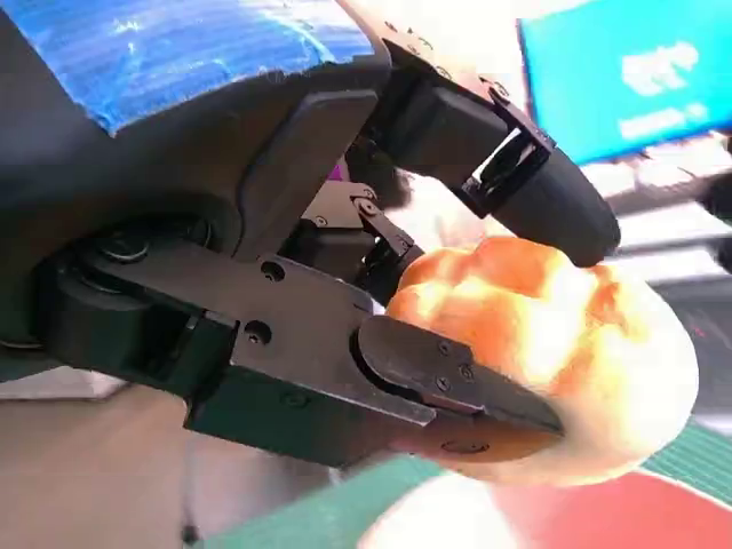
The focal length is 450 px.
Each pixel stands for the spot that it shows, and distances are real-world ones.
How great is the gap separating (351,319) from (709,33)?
1.253 m

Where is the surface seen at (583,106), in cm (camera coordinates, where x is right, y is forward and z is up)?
(50.2, 101.8, 39.0)

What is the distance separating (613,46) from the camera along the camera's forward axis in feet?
3.252

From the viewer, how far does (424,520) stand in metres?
0.251

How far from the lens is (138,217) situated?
0.200 ft

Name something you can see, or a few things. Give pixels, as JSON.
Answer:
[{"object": "roll", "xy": [548, 344]}]

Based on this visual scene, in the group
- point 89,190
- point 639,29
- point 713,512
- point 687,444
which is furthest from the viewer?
point 639,29

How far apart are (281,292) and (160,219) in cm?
2.1

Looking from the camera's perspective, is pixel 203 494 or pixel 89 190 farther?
pixel 203 494

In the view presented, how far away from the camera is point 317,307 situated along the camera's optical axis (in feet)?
0.243

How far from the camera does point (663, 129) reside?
98.3 centimetres

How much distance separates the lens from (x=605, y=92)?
1004 millimetres

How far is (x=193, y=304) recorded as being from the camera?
0.061m

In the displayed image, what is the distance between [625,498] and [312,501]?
0.268m

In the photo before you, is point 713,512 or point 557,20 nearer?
point 713,512

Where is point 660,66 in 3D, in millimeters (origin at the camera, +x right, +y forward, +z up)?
(648, 972, 461)

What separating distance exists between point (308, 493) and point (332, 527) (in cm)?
5.5

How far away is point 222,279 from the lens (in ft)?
0.217
